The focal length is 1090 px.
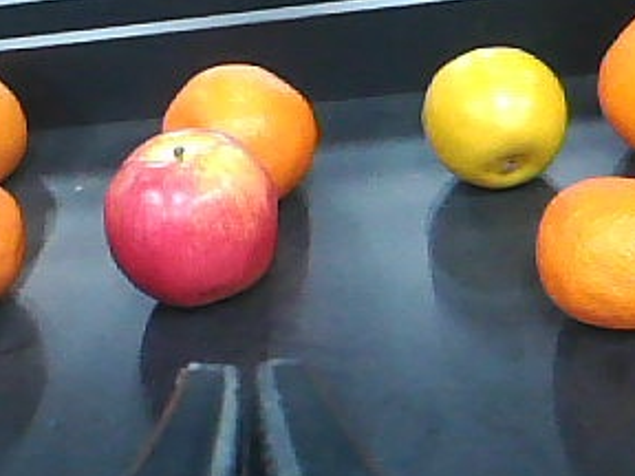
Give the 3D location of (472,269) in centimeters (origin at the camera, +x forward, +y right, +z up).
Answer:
(60.5, 8.4, -1.7)

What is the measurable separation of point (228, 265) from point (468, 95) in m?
0.178

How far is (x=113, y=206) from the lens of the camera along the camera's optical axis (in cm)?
58.3

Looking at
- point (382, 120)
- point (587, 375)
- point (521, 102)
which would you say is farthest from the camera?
point (382, 120)

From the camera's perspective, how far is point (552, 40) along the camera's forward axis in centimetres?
79.2

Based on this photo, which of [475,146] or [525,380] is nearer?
[525,380]

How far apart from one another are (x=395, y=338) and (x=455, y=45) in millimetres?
307

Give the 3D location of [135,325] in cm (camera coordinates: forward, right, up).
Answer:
(59.8, -9.9, -4.8)

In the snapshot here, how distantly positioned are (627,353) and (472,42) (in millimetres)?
329

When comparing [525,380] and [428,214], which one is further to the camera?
[428,214]

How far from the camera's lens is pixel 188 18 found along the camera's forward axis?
812 millimetres

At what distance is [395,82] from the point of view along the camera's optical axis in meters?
0.812

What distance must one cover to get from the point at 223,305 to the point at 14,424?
0.129 m

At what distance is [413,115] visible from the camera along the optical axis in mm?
786

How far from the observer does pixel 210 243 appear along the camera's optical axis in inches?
22.24

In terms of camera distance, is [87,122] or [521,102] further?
[87,122]

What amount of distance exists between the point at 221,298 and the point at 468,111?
0.592ft

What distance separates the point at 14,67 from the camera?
2.668ft

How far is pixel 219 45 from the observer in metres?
0.798

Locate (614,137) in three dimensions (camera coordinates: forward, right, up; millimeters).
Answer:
(716, 189, 64)

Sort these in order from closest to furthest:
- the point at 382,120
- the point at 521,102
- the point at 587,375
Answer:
the point at 587,375
the point at 521,102
the point at 382,120

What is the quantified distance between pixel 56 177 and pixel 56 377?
0.788 feet

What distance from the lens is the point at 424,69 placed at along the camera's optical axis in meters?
0.806
